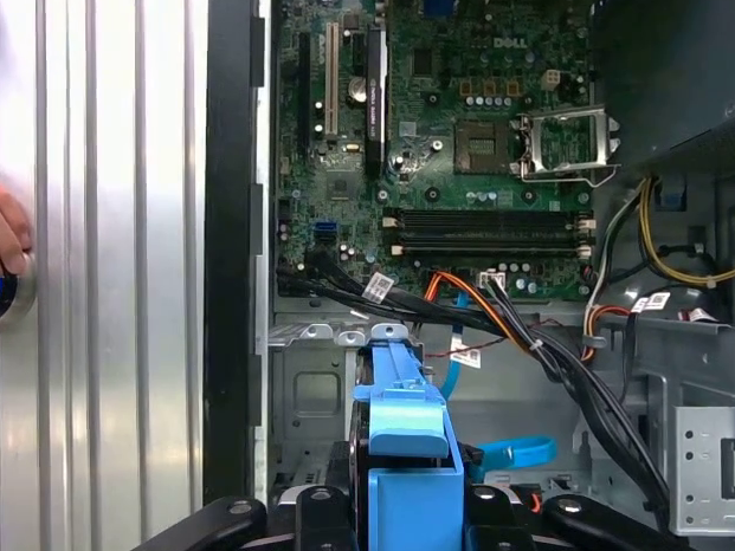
The z-distance from the camera to the blue carrier seen at [403, 433] is 109 mm.
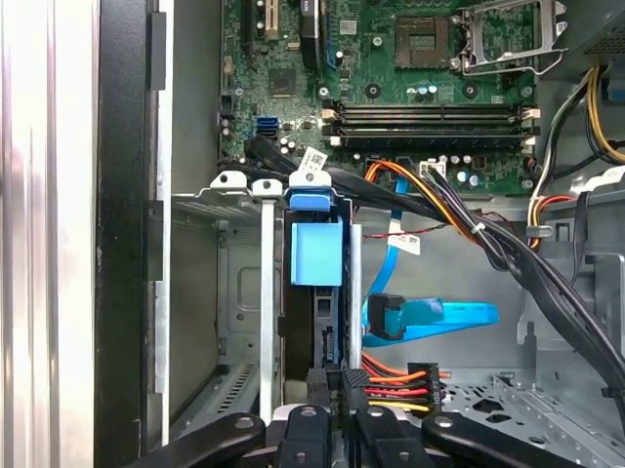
The z-distance from the camera to the point at [438, 245] is 318 mm.
